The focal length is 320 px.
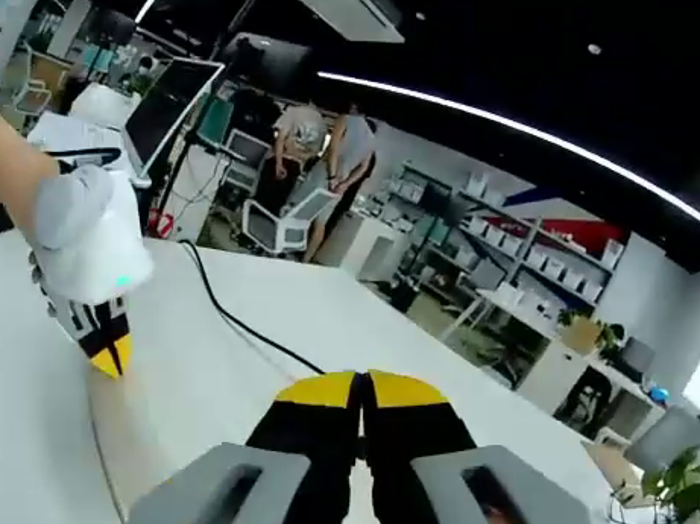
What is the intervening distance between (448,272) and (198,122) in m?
4.03

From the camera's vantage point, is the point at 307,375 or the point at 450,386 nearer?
the point at 307,375

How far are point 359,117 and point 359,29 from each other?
1.06 meters

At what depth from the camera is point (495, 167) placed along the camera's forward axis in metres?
4.65

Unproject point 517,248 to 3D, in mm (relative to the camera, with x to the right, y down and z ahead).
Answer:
(2444, -152, 4259)

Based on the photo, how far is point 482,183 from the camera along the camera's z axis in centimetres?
466.1

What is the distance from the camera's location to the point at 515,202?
4.45 m

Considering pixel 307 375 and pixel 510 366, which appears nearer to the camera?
pixel 307 375

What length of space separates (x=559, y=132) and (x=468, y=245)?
2249mm

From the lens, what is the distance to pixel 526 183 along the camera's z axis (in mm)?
4377

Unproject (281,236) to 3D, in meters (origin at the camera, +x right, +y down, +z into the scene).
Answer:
(-0.449, -0.165, 2.069)

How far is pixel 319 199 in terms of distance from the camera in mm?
2184

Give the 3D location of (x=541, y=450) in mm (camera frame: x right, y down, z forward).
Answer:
(391, 413, 502)

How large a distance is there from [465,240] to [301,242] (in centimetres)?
321.1

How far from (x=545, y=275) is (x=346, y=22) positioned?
4113mm

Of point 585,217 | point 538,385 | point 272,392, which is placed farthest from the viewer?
point 585,217

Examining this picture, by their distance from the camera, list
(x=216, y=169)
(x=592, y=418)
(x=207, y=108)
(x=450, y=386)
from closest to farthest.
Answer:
(x=450, y=386)
(x=207, y=108)
(x=216, y=169)
(x=592, y=418)

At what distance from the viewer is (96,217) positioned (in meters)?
0.13

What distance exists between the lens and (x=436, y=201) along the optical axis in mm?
3678

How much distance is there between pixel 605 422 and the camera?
89.17 inches

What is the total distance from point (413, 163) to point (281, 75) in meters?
4.18

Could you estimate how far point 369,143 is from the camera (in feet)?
9.21

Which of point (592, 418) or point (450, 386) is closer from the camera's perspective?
point (450, 386)
